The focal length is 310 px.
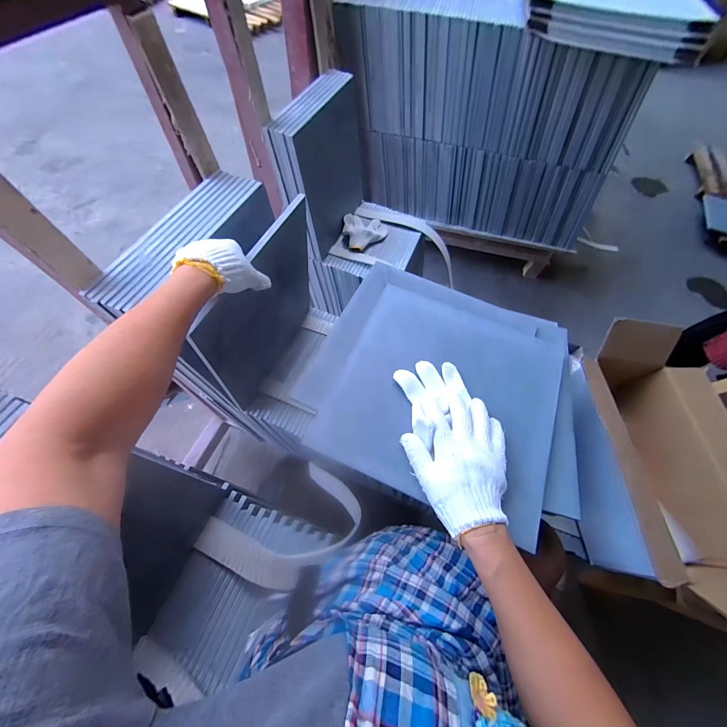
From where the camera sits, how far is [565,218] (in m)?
1.261

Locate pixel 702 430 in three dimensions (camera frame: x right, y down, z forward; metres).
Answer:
(0.574, 0.114, 0.520)

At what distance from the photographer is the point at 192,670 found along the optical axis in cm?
46.1

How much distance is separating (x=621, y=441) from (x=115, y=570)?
2.082 ft

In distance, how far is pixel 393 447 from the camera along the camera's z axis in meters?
0.403

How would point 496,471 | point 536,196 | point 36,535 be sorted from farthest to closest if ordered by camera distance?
point 536,196 → point 496,471 → point 36,535

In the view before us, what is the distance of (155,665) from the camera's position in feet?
1.463

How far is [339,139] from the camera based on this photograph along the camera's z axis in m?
0.764

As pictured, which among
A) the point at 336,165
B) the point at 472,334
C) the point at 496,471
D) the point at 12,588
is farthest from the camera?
the point at 336,165

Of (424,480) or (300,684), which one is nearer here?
(300,684)

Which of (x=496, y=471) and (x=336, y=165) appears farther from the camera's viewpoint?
(x=336, y=165)

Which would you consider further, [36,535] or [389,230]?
[389,230]

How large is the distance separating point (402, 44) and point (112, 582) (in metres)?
1.388

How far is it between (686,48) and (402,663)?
1434 mm

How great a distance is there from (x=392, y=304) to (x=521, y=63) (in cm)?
99.5

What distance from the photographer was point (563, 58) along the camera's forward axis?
903 mm

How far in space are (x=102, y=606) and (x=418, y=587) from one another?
0.358 m

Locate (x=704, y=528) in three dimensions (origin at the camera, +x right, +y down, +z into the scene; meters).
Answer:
(0.587, 0.285, 0.529)

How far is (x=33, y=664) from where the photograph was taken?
122mm

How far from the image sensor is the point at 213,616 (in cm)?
49.3

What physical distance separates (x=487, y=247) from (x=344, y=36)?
93.3cm

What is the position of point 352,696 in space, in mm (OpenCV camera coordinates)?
(-6, 190, 175)

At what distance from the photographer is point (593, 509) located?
546mm
